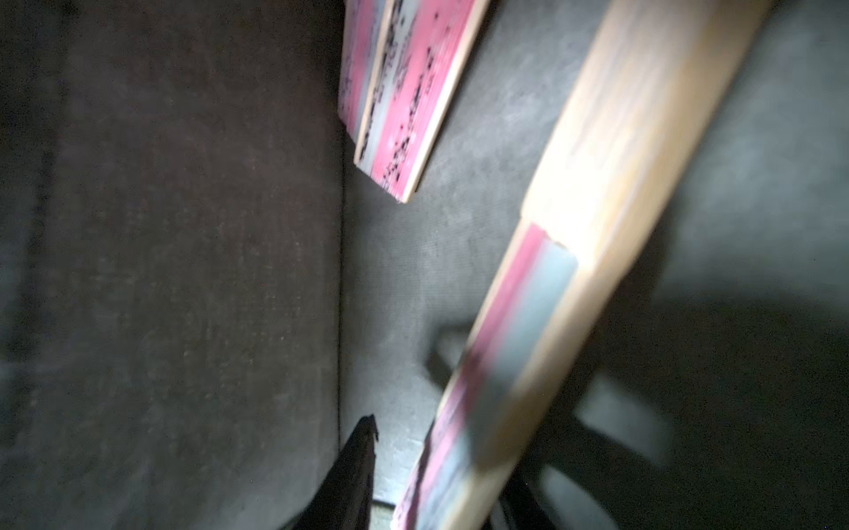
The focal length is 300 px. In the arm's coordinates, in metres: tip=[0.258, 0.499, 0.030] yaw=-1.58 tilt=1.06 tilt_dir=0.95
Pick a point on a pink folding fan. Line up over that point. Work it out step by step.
Pink folding fan: at (574, 184)
Going straight down, the gripper lands at: (447, 424)
Offset right in the image ≈ 0.052 m
Offset up in the image ≈ 0.061 m
Image right, in the arm's axes = (cos(yaw), sin(yaw)) = (cos(-1.58), sin(-1.58)) = (-0.009, -1.000)
Image up, in the arm's axes = (-sin(yaw), cos(yaw)) = (1.000, -0.009)
Move = offset right * image right + offset up * image up = 0.052 * (-0.009, -1.000) + 0.061 * (1.000, -0.009) = (0.061, -0.053) m
Target = tip + move = (0.258, 0.499) + (0.061, -0.053) = (0.319, 0.446) m
Distance to move = sqrt(0.061^2 + (-0.053)^2) = 0.081 m
Lined up already (within 0.02 m)? 0.081 >= 0.02, so no
